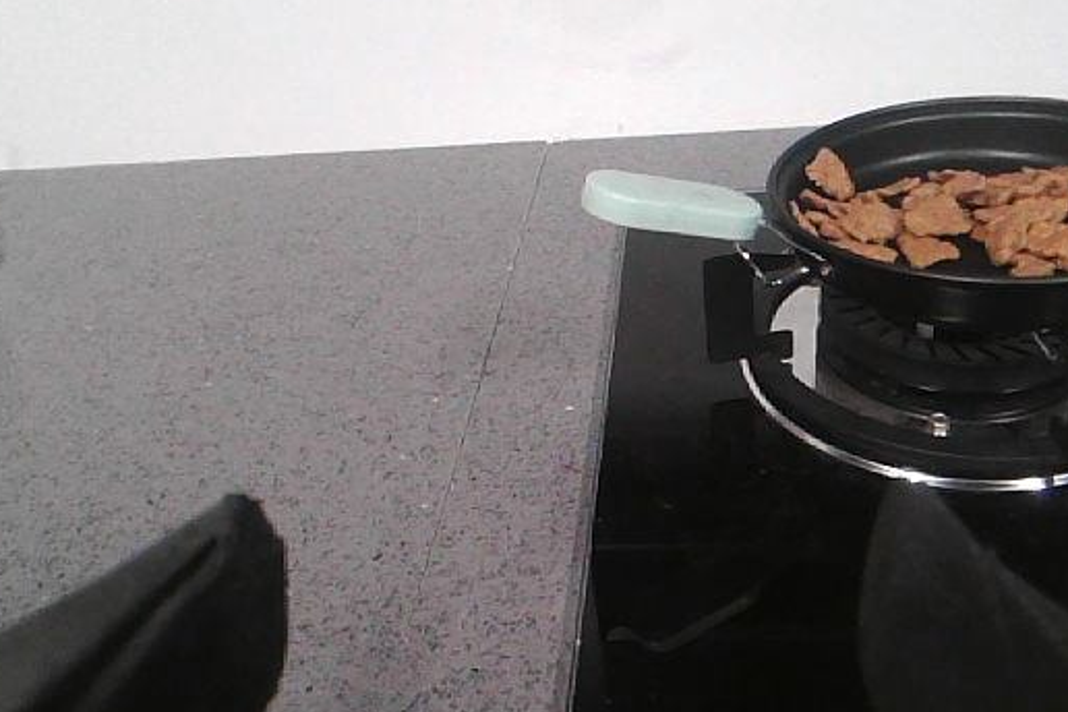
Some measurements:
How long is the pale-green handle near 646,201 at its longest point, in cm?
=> Around 6.3 cm long.
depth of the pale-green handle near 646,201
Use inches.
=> 13.1 in, roughly.
